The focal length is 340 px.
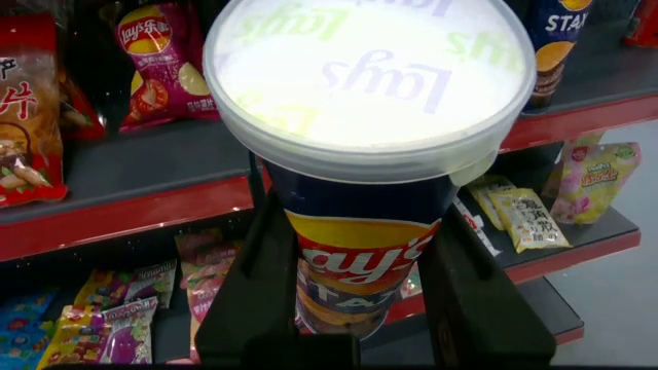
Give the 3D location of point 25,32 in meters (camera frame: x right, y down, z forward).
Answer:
(-0.404, -0.212, 0.434)

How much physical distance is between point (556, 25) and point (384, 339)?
3.043 ft

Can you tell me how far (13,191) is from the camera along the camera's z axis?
379mm

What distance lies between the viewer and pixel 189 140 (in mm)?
465

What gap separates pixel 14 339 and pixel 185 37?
737 millimetres

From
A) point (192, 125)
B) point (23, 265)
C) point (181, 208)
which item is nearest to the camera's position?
point (181, 208)

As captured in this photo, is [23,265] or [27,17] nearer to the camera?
[27,17]

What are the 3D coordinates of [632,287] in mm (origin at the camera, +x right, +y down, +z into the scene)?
(1139, 359, 1242)

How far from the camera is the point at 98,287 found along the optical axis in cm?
76.0

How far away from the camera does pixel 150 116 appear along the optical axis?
495 millimetres

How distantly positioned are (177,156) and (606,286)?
153.8cm

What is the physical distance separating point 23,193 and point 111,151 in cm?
11.1

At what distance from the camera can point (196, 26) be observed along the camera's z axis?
51.3 centimetres

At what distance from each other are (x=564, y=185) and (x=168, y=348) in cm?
95.7

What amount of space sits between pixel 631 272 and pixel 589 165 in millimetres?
855

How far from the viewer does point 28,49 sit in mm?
430

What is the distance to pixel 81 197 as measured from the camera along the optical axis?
0.375 meters

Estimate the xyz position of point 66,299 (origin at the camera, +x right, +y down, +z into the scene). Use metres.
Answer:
(-0.606, 0.248, 0.754)

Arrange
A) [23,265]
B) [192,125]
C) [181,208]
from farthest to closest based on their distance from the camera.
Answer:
1. [23,265]
2. [192,125]
3. [181,208]

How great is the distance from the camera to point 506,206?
0.852 m

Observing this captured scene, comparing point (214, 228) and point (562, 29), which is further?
point (214, 228)

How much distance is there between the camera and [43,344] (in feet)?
2.273
